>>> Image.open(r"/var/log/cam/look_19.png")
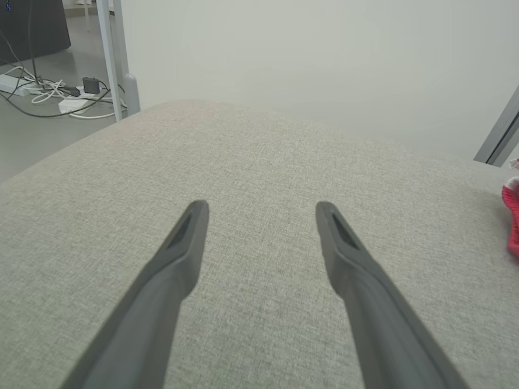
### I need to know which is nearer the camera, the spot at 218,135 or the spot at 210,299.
The spot at 210,299

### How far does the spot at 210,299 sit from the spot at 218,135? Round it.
22 cm

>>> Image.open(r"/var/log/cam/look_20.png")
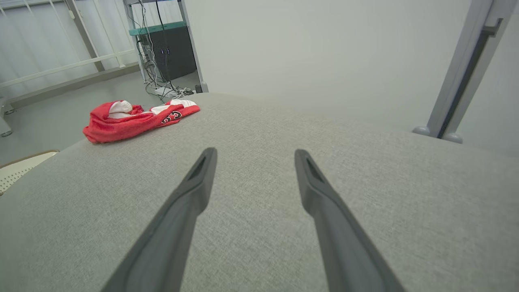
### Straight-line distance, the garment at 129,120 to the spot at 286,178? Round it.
30 cm

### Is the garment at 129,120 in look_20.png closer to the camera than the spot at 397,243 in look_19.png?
Nope

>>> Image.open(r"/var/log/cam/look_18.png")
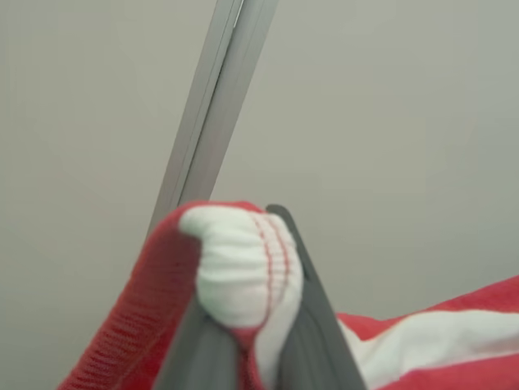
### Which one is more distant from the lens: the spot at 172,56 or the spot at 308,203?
The spot at 308,203

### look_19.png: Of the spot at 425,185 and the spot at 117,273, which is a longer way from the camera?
The spot at 425,185

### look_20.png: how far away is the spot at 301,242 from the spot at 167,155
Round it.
23 cm

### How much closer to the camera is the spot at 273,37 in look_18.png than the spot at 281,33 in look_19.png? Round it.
20 cm

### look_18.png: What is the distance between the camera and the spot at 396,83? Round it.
57 cm

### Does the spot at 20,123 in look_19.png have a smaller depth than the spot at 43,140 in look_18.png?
Nope

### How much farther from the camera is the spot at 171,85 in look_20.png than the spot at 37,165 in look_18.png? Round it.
145 cm

